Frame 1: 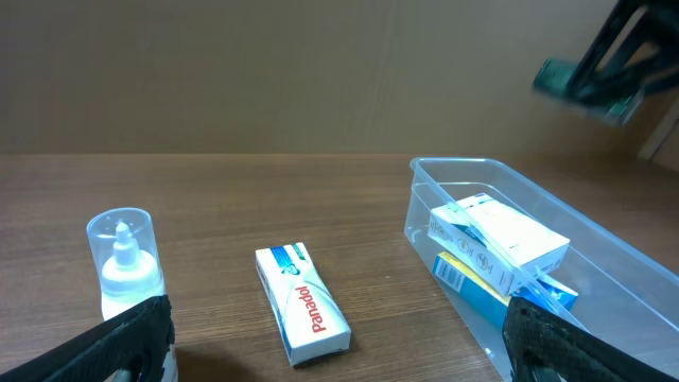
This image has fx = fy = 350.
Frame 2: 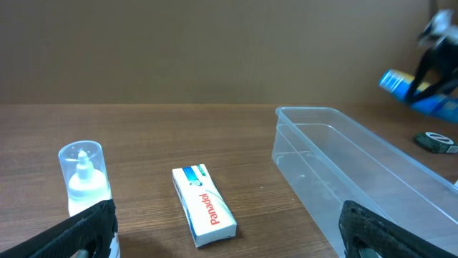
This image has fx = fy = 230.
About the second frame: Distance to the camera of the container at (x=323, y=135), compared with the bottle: farther.
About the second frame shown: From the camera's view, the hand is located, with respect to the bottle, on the right.
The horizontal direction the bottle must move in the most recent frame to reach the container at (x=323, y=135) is right.
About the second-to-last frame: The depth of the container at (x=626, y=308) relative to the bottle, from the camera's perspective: farther.
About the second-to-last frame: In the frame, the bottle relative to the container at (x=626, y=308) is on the left.
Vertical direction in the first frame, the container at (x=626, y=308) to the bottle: up.
